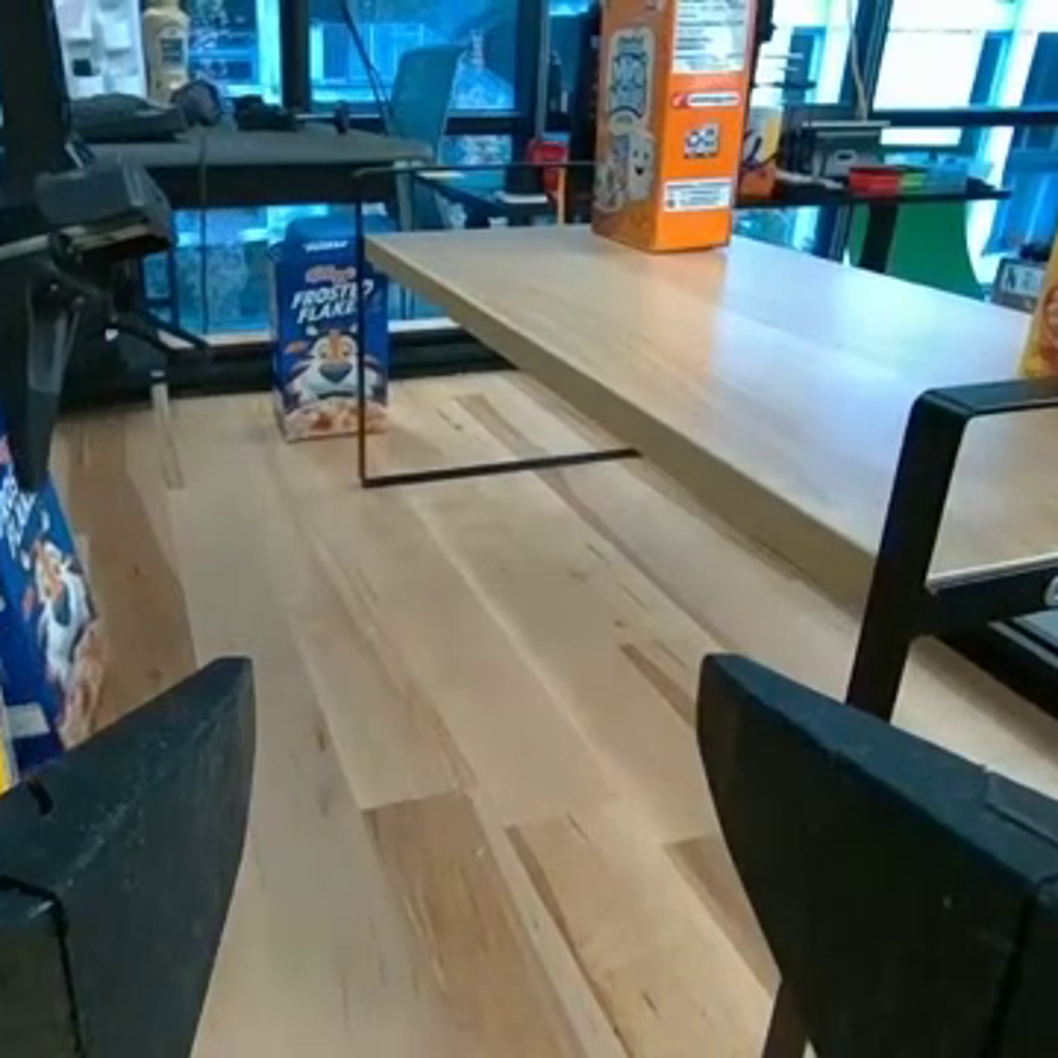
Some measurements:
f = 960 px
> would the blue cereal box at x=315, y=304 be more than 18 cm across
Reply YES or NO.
NO.
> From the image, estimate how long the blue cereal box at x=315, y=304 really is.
12.5 cm.
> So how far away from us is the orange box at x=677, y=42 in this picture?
42.0 cm.
